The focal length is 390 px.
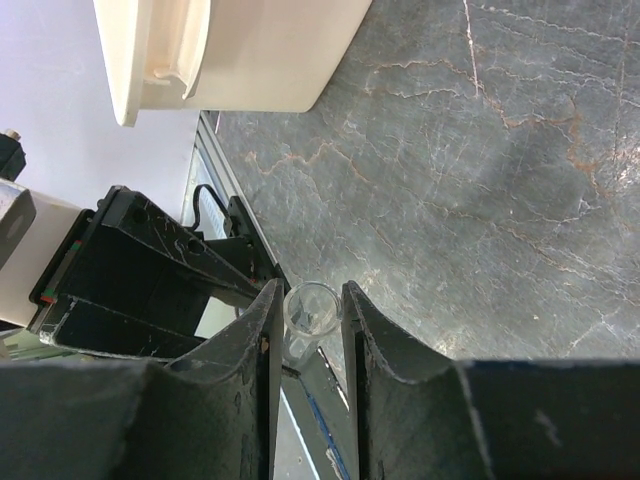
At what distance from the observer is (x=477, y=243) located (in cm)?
25.4

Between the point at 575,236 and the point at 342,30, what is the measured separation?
239mm

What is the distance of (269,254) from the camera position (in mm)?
511

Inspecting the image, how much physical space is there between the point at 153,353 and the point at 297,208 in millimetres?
272

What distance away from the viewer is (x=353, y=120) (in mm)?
347

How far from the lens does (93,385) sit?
0.109 feet

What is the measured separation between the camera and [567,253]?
209mm

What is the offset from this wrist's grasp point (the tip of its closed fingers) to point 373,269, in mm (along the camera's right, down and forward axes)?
(50, 7, 192)

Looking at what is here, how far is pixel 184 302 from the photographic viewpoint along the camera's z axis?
23.0 centimetres

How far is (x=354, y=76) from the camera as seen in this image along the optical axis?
341mm

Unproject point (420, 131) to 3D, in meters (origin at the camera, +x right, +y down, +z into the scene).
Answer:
(0.075, -0.080, 0.285)

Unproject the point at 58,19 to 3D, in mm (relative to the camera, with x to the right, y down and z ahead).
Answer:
(-341, -291, 509)

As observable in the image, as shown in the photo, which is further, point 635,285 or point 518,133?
point 518,133

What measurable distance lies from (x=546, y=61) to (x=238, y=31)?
0.660 feet

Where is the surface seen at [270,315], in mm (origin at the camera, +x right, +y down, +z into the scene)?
(-13, 20, 107)

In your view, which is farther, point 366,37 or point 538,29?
point 366,37

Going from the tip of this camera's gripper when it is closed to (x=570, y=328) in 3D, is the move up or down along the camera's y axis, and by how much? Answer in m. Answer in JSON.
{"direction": "down", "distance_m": 0.030}

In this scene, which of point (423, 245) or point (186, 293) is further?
point (423, 245)

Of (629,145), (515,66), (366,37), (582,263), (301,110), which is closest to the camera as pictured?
(629,145)

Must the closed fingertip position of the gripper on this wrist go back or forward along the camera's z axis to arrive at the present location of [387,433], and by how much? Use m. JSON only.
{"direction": "back", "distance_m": 0.090}

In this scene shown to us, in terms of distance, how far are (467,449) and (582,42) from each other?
0.230 metres

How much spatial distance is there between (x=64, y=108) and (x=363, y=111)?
50.5 centimetres

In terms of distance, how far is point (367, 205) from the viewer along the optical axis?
34.1cm

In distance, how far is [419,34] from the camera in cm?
27.9

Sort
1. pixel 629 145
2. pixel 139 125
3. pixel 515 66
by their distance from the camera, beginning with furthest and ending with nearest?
pixel 139 125
pixel 515 66
pixel 629 145

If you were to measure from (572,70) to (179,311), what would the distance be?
249 millimetres

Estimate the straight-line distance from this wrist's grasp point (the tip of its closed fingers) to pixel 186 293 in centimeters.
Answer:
11.3
